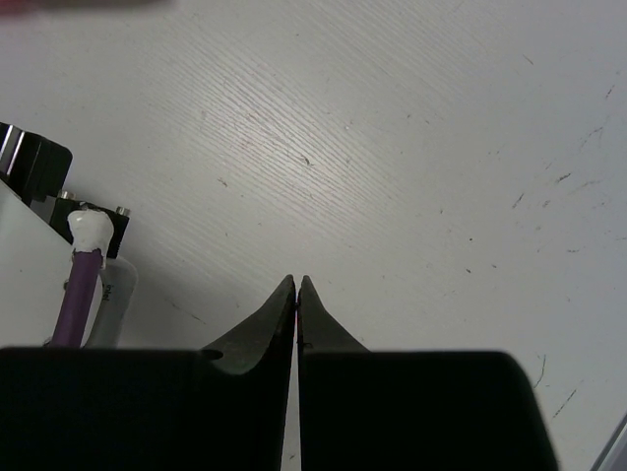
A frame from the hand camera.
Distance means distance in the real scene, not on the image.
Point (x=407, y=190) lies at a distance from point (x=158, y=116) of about 18.7 cm.
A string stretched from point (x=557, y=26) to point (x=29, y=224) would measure 37.3 cm.
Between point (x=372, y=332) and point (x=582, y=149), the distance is 22.5 cm.
